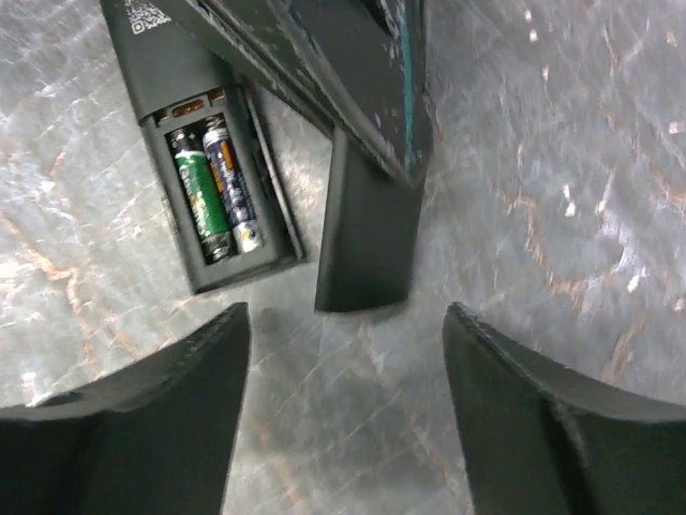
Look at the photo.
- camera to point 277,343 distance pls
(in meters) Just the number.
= 0.159
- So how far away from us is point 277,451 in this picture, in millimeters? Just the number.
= 157
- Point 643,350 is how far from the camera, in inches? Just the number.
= 5.8
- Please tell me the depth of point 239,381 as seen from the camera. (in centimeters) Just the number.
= 13.2
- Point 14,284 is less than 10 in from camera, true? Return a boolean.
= true
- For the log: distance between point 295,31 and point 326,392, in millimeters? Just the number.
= 113
